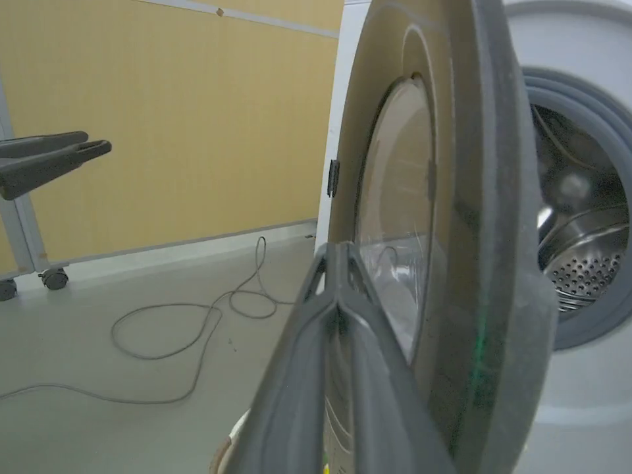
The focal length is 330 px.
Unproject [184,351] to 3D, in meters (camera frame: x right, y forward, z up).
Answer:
(-0.325, 0.812, -0.282)

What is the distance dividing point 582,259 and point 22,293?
4.253ft

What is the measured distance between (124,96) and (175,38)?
20.4 centimetres

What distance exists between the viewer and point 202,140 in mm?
1014

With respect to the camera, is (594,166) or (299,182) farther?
(299,182)

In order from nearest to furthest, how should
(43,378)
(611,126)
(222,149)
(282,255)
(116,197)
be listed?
1. (611,126)
2. (43,378)
3. (116,197)
4. (222,149)
5. (282,255)

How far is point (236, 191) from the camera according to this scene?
1.152m

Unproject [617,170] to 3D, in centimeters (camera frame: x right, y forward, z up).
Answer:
(28.4, 28.0, 6.2)

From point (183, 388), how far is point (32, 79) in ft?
2.550

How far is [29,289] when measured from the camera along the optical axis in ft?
3.095

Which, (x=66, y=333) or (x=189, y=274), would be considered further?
(x=189, y=274)

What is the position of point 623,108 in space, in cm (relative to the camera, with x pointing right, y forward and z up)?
(27.7, 26.5, 11.6)

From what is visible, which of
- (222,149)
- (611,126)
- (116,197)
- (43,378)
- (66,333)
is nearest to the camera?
(611,126)

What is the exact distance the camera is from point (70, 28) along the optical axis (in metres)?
0.732

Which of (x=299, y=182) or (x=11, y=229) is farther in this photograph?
(x=299, y=182)

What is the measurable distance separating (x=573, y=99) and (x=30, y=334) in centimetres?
114.0

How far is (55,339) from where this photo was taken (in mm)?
801

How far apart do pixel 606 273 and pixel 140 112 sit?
103.8 centimetres

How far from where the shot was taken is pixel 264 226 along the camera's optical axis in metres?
1.286

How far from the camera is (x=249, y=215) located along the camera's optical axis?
122.7cm

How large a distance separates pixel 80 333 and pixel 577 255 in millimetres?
1037

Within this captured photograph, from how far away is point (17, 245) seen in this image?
845mm

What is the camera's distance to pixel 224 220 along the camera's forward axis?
3.858 feet
